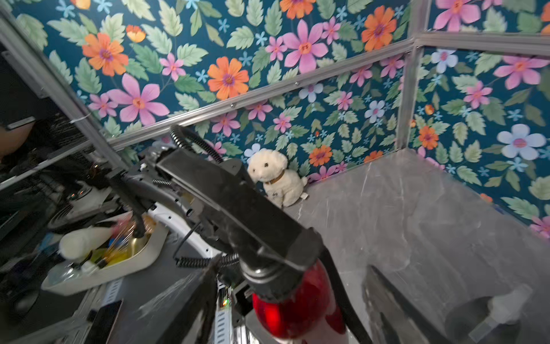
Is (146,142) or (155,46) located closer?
(155,46)

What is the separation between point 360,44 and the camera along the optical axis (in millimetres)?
618

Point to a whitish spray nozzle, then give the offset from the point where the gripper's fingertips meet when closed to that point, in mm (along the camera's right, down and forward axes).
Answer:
(506, 300), offset (308, 123, 173)

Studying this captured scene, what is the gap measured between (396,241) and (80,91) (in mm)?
935

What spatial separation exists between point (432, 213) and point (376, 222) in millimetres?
165

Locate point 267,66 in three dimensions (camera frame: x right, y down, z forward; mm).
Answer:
(-49, -287, 583)

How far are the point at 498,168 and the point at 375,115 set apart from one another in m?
0.386

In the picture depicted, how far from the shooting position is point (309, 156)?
79.7 cm

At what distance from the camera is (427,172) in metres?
0.719

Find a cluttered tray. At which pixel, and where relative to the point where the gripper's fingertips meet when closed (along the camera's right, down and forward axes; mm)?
[104,253], offset (-613, 222, 563)

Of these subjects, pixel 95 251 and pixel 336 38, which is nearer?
pixel 336 38

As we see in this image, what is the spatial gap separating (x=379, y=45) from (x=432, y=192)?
489 millimetres

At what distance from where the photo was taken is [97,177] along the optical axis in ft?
3.317

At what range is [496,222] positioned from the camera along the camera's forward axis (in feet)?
1.741

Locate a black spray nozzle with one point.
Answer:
(238, 209)

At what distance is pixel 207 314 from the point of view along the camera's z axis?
3.40 inches

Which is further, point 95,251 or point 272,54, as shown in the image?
point 95,251

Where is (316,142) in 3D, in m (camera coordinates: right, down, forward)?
(0.132, -0.096, 0.772)

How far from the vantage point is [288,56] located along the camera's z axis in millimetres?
585

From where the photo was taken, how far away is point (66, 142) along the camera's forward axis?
2.244ft

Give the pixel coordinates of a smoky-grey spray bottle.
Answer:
(464, 315)
